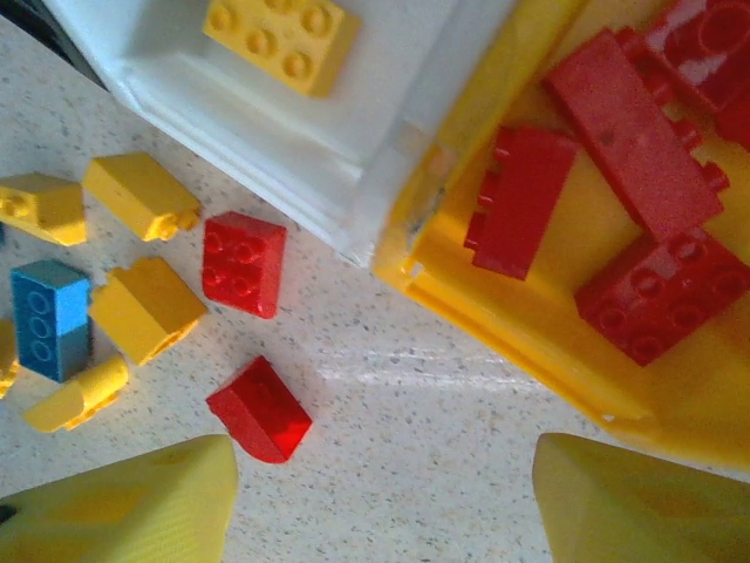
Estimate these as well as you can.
(1) Would the NumPy slice img[:, img.shape[1] // 2:] include the blue brick at 50,292?
Solution: no
(2) Which way, right or left, would I slide the gripper in a photo edit to move it toward the blue brick at 50,292?
Solution: left
